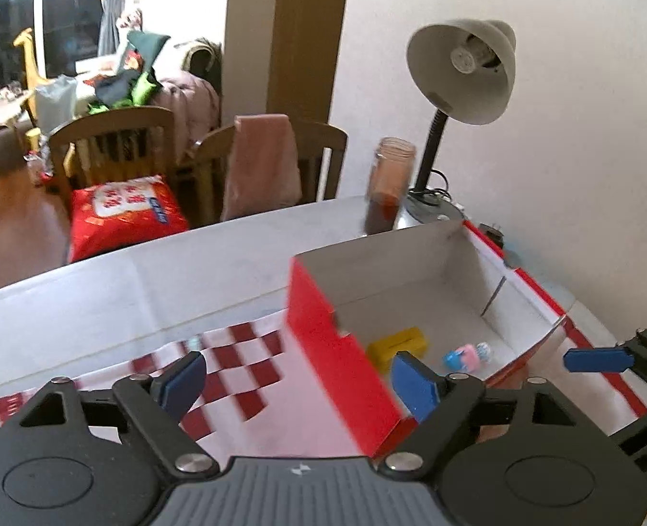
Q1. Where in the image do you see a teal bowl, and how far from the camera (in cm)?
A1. This image doesn't seem to have a teal bowl in it.

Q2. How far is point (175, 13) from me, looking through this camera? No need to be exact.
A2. Roughly 207 centimetres

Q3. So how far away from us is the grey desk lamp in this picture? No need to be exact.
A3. Roughly 38 centimetres

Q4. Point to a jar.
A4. (387, 181)

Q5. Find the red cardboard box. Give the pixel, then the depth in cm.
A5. (342, 359), 32 centimetres

